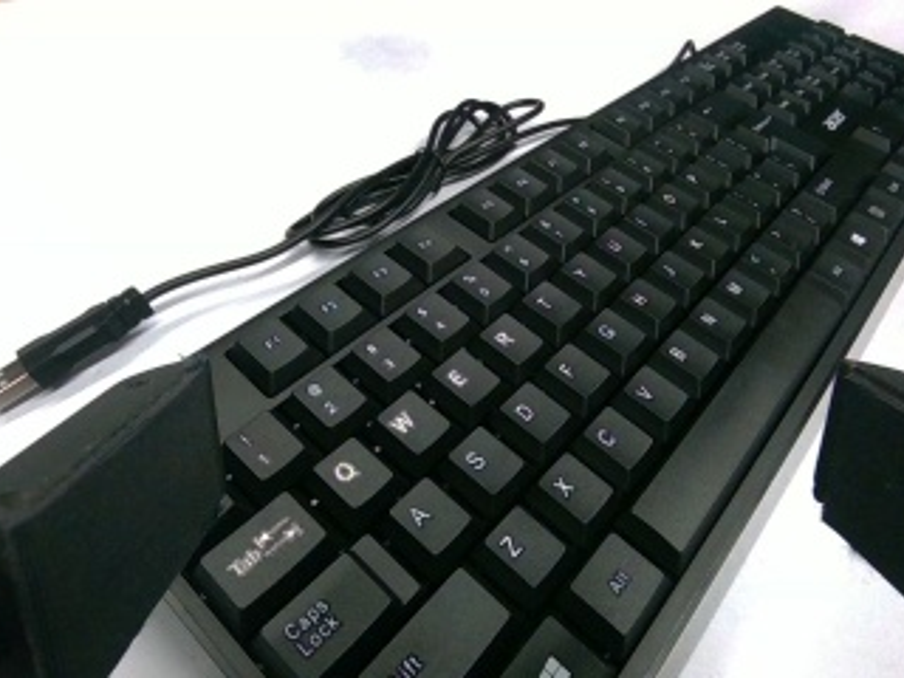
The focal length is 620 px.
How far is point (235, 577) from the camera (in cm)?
12.1
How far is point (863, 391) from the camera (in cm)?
7.6
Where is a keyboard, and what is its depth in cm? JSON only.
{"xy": [515, 402], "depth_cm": 15.5}
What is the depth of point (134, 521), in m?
0.07
